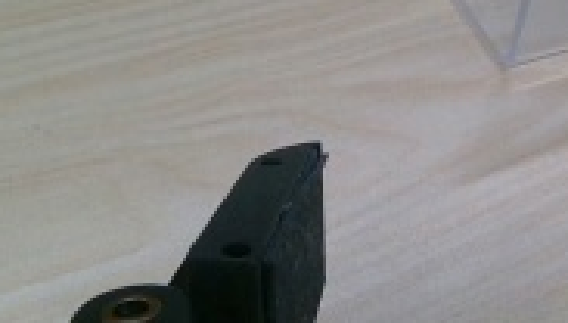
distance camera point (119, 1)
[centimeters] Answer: 21.6 cm.
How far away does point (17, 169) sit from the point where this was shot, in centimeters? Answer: 18.1 cm.
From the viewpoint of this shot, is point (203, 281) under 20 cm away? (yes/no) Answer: Yes.
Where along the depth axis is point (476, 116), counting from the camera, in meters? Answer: 0.181 m.
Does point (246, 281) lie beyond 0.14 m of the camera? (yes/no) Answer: No.
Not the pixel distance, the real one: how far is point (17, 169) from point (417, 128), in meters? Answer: 0.100 m.
